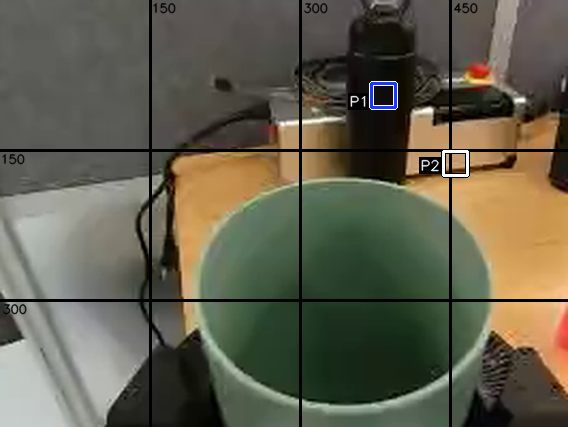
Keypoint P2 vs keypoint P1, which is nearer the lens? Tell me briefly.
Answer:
Looks like keypoint P1.
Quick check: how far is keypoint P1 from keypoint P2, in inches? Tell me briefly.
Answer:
Best guess: 9.1 in.
